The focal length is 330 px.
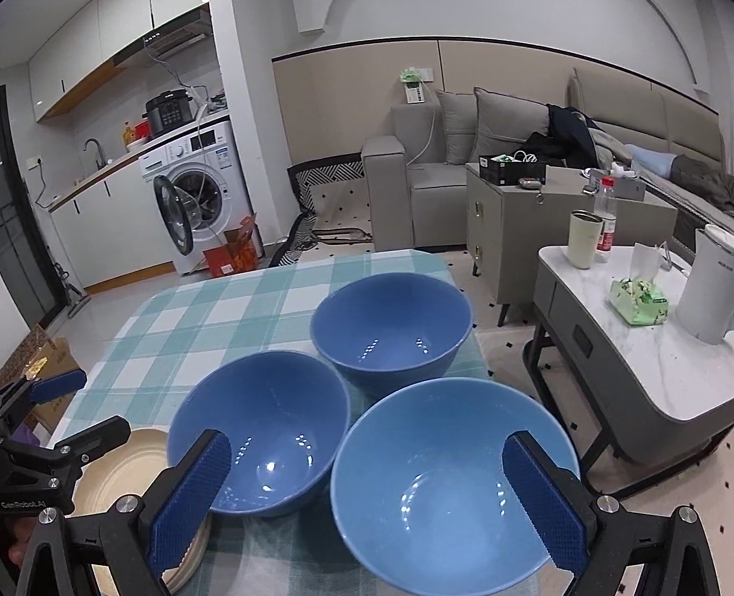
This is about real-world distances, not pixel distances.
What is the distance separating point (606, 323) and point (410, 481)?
0.528 metres

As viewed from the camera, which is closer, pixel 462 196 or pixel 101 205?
pixel 462 196

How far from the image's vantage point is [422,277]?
1.309 ft

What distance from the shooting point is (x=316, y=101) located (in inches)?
73.25

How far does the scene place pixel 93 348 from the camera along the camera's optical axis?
141.5cm

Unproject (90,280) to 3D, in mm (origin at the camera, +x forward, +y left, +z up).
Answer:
(2050, 2285, 243)

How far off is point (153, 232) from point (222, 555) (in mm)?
2176

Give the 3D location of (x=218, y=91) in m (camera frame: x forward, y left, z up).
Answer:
(1.771, 0.983, 1.446)

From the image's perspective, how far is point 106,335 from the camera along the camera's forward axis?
150.2 centimetres

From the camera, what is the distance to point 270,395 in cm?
31.8

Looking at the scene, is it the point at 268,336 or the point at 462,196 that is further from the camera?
the point at 462,196

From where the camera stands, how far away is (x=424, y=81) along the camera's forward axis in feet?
5.709

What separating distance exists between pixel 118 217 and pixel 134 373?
1.977 metres

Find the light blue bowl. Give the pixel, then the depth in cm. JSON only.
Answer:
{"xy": [451, 481], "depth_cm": 24.7}

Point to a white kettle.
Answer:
(720, 292)

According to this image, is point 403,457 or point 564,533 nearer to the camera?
point 564,533

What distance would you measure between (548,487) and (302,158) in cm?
231.1

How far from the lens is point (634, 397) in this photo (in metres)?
0.407

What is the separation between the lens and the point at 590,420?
0.714 m
